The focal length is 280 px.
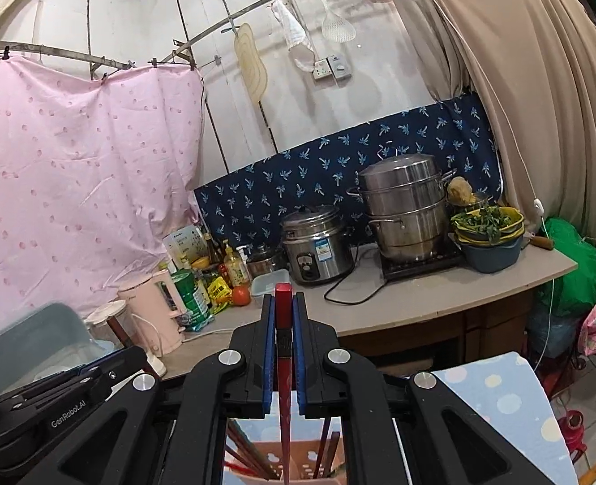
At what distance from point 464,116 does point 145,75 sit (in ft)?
4.626

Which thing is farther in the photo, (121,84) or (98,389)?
(121,84)

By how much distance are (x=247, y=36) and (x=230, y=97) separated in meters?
0.385

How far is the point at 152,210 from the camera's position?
1.071 metres

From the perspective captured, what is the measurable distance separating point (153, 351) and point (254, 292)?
1.342 feet

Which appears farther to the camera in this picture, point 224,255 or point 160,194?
point 224,255

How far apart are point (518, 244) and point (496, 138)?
0.493m

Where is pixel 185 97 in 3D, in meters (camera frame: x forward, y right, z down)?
(1.158, -0.553, -0.719)

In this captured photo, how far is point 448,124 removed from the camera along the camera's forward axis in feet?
3.157

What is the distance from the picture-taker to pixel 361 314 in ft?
2.438

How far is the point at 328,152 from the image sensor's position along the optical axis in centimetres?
113.2

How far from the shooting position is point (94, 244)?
2.398ft

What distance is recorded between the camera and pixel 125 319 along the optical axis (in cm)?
64.5

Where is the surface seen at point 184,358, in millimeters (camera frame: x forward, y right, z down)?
(706, -325, 339)

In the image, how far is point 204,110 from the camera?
1295 mm

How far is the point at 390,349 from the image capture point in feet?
2.599

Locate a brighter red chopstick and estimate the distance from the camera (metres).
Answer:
(283, 314), 0.115 metres

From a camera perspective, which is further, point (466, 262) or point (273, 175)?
point (273, 175)
